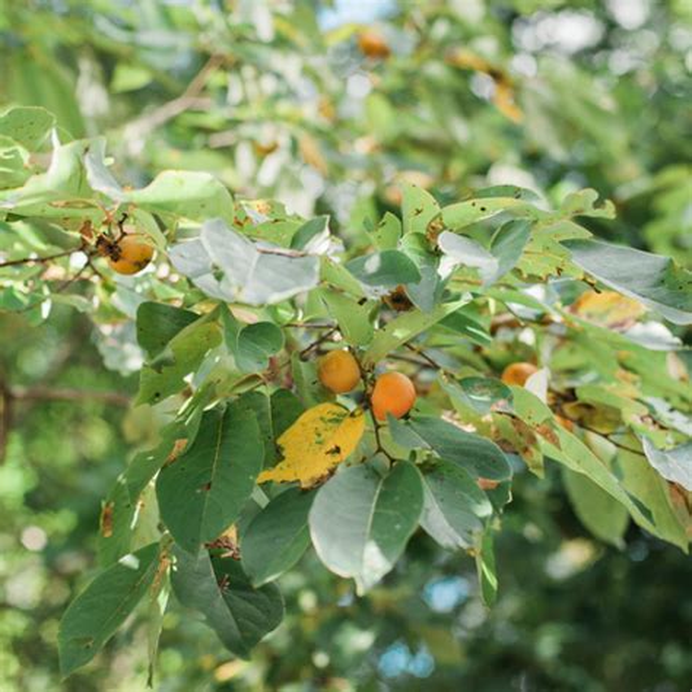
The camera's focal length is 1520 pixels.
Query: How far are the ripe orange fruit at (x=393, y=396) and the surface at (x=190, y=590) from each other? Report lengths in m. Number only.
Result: 0.184
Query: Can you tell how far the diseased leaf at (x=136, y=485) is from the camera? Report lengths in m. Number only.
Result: 0.967
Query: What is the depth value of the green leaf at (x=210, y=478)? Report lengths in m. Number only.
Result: 0.929
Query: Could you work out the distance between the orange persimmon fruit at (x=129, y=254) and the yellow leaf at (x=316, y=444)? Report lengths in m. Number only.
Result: 0.176
